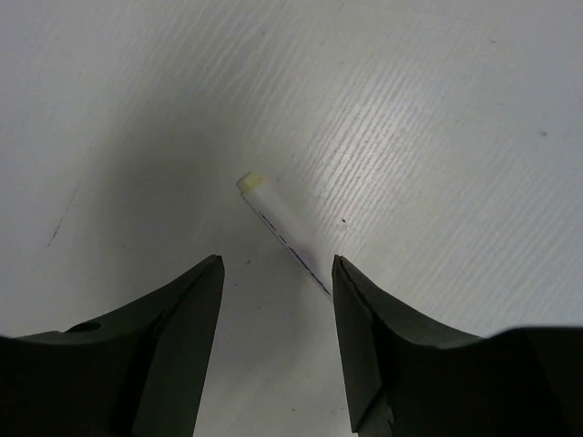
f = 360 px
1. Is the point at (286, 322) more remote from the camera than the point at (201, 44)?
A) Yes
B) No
A
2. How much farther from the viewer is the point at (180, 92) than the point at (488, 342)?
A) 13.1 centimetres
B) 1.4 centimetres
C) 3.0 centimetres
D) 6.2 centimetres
A
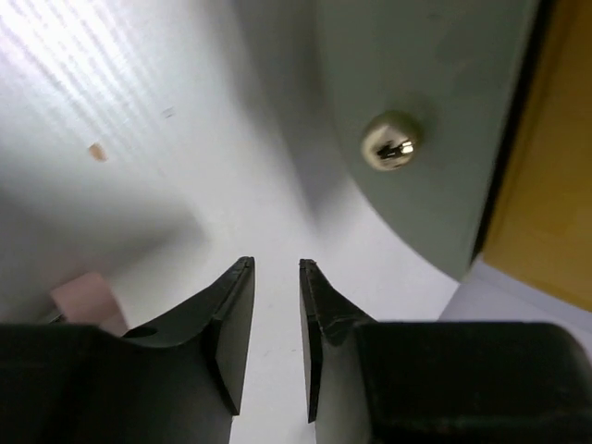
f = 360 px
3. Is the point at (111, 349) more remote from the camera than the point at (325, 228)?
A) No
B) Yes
A
